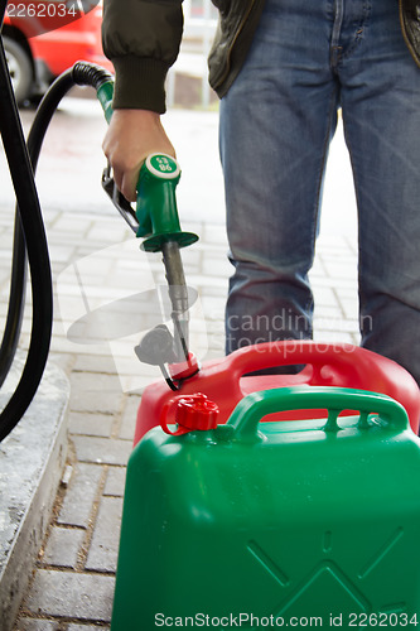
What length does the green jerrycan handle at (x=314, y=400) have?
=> 7.2 inches
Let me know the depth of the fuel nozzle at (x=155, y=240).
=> 48.2 inches
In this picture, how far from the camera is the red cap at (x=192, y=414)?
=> 44.9 inches
